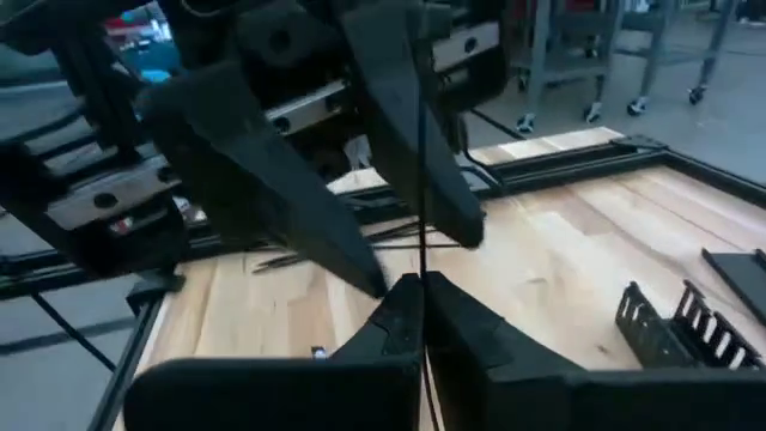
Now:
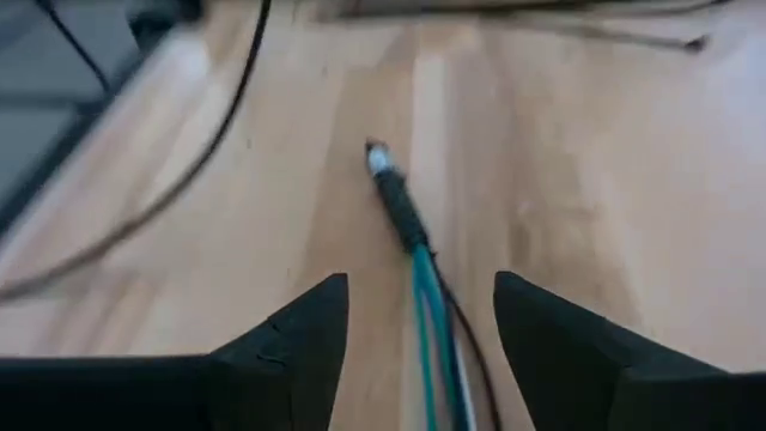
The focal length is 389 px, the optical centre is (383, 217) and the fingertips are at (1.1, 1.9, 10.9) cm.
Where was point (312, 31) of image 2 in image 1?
[258, 277]
